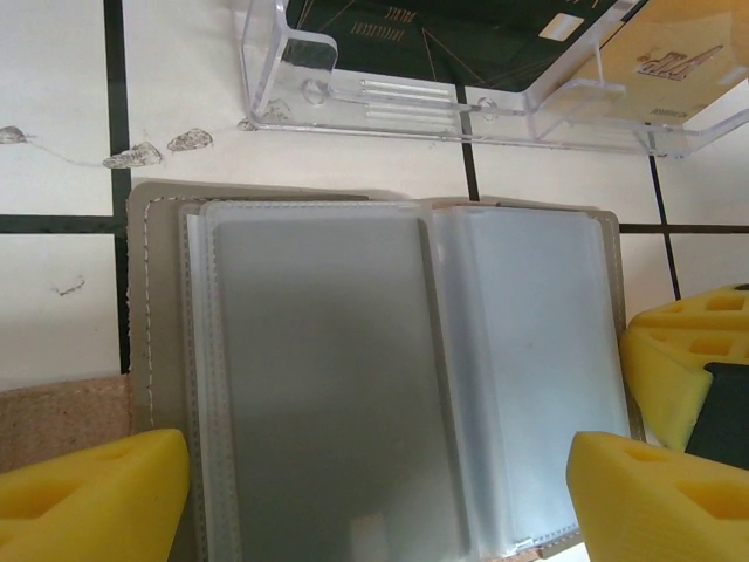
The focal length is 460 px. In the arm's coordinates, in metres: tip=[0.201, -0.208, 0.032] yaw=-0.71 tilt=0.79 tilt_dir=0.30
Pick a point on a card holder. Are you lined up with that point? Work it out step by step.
Card holder: pixel (351, 375)
Where the gripper would land, going straight down: (346, 442)
Offset right in the picture ≈ 0.001 m
Offset up in the picture ≈ 0.014 m
Picture right, in the arm's axes = (cos(yaw), sin(yaw)) = (cos(-0.71), sin(-0.71)) = (0.758, -0.652)
Picture up, in the arm's axes = (-sin(yaw), cos(yaw)) = (0.652, 0.758)
Move = offset right * picture right + offset up * picture up = 0.001 * (0.758, -0.652) + 0.014 * (0.652, 0.758) = (0.010, 0.010) m
Target = tip + move = (0.201, -0.208) + (0.010, 0.010) = (0.211, -0.198) m
Distance to move = sqrt(0.010^2 + 0.010^2) = 0.014 m
Lined up (within 0.02 m)? 0.014 < 0.02, so yes
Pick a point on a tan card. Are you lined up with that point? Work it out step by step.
Tan card: pixel (667, 70)
Where the gripper would land, going straight down: (346, 442)
Offset right in the picture ≈ 0.113 m
Offset up in the picture ≈ 0.120 m
Picture right, in the arm's axes = (cos(yaw), sin(yaw)) = (cos(-0.71), sin(-0.71)) = (0.758, -0.652)
Picture up, in the arm's axes = (-sin(yaw), cos(yaw)) = (0.652, 0.758)
Move = offset right * picture right + offset up * picture up = 0.113 * (0.758, -0.652) + 0.120 * (0.652, 0.758) = (0.164, 0.017) m
Target = tip + move = (0.201, -0.208) + (0.164, 0.017) = (0.365, -0.191) m
Distance to move = sqrt(0.164^2 + 0.017^2) = 0.165 m
Lined up (within 0.02 m)? 0.165 >= 0.02, so no
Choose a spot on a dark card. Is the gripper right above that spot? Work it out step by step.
Dark card: pixel (468, 29)
Where the gripper would land, going straight down: (346, 442)
Offset right in the picture ≈ 0.027 m
Offset up in the picture ≈ 0.106 m
Picture right, in the arm's axes = (cos(yaw), sin(yaw)) = (cos(-0.71), sin(-0.71)) = (0.758, -0.652)
Picture up, in the arm's axes = (-sin(yaw), cos(yaw)) = (0.652, 0.758)
Move = offset right * picture right + offset up * picture up = 0.027 * (0.758, -0.652) + 0.106 * (0.652, 0.758) = (0.090, 0.063) m
Target = tip + move = (0.201, -0.208) + (0.090, 0.063) = (0.291, -0.145) m
Distance to move = sqrt(0.090^2 + 0.063^2) = 0.110 m
Lined up (within 0.02 m)? 0.110 >= 0.02, so no
